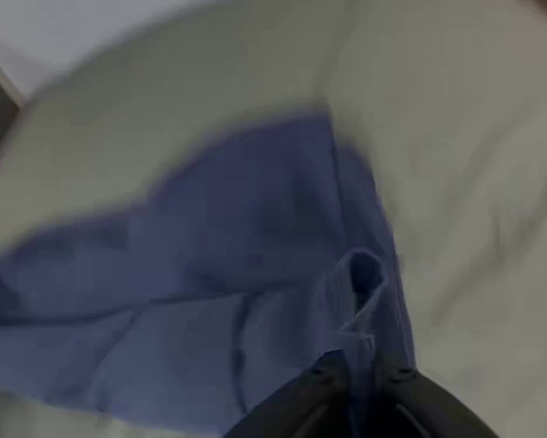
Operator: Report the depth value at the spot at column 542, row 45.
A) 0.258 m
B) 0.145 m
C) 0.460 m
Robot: A
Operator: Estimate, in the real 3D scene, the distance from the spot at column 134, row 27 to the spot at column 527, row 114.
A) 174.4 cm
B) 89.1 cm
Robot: B
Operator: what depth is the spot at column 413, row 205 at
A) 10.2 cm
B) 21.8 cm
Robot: B
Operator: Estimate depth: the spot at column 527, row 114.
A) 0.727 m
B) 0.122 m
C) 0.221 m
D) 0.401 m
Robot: C
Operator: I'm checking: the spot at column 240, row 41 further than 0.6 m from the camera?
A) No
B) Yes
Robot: A
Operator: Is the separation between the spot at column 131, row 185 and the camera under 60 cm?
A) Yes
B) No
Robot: A
